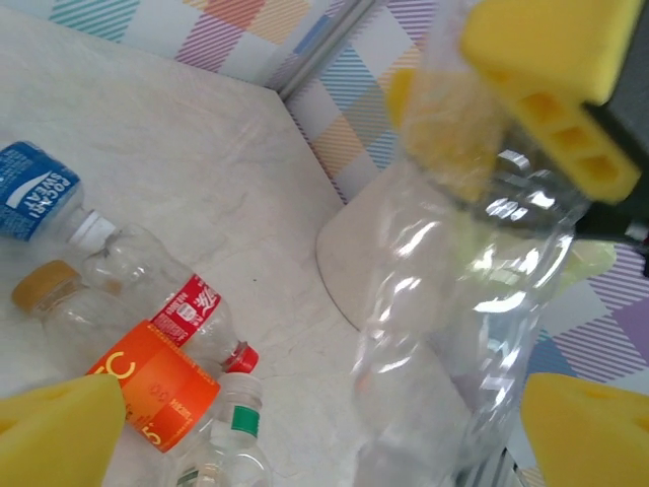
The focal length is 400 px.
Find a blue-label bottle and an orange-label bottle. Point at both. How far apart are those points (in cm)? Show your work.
Blue-label bottle: pixel (35, 198), depth ≈ 27.2 cm
Orange-label bottle: pixel (152, 391), depth ≈ 25.8 cm
Offset in the image plane ≈ 15.4 cm
Depth offset = 27.2 - 25.8 = 1.4 cm
Distance = sqrt(offset in the image plane^2 + depth offset^2) = sqrt(15.4^2 + 1.4^2) = 15.5 cm
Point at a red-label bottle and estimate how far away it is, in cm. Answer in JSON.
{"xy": [192, 310], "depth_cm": 30.9}
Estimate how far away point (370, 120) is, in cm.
73.6
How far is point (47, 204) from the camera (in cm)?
27.6
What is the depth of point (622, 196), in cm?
10.9
